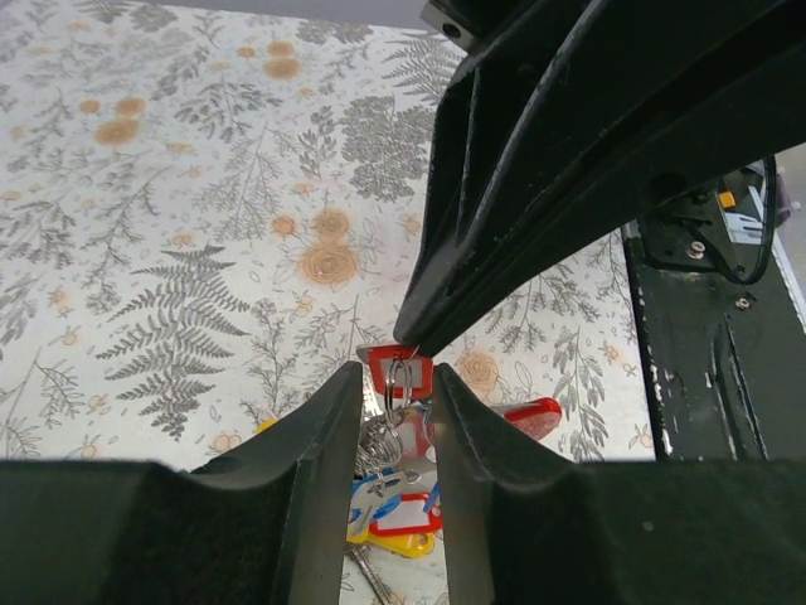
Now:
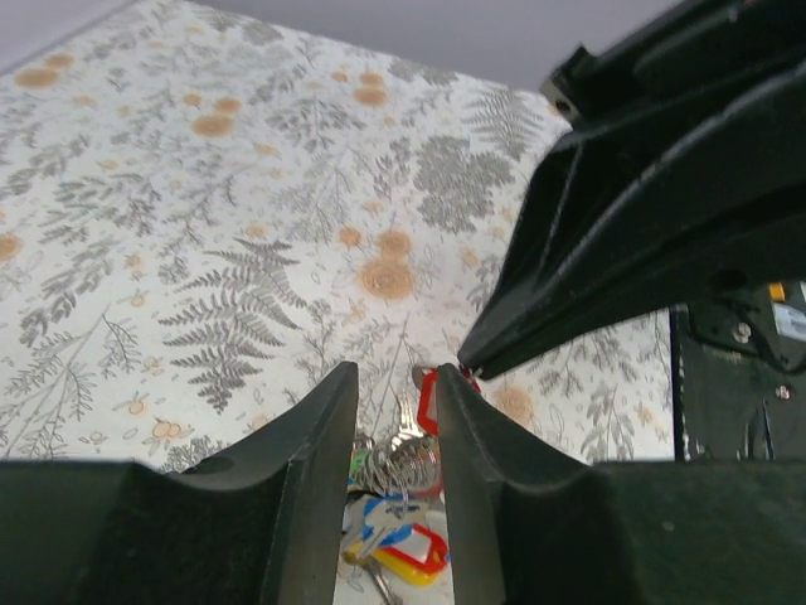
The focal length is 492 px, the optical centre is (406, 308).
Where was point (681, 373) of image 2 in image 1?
[642, 302]
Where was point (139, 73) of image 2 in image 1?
[25, 87]
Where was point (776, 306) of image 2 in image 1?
[727, 215]
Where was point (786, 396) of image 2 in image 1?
[746, 305]
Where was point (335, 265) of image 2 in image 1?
[273, 259]
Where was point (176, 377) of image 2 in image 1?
[126, 411]
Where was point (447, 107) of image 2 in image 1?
[366, 65]
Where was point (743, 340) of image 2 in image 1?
[698, 256]
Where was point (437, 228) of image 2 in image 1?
[373, 199]
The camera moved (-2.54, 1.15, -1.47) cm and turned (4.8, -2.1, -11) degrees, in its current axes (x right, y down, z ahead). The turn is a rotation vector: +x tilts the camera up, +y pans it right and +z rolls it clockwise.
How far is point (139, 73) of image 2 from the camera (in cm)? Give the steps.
Match in image 1: (25, 87)
Lens distortion: small
Corrected for the turn = (25, 87) rotated by (-4.8, 2.1, 11) degrees = (108, 78)
Disparity in x = 108 − 139 = -31 px
Pixels from centre = 108 − 406 = -298 px
Depth = (focal length × move right − pixels from centre × move ahead) ÷ disparity = (492 × (-2.54) − (-298) × (-1.47)) ÷ (-31) = (-1249.68 − 438.06) ÷ (-31) = -1687.74 ÷ (-31) = 54.4 cm
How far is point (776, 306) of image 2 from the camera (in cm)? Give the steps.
Match in image 1: (727, 215)
Lens distortion: small
Corrected for the turn = (727, 215) rotated by (-4.8, 2.1, 11) degrees = (759, 321)
Disparity in x = 759 − 776 = -17 px
Pixels from centre = 759 − 406 = 353 px
Depth = (focal length × move right − pixels from centre × move ahead) ÷ disparity = (492 × (-2.54) − 353 × (-1.47)) ÷ (-17) = (-1249.68 − (-518.91)) ÷ (-17) = -730.77 ÷ (-17) = 43.0 cm
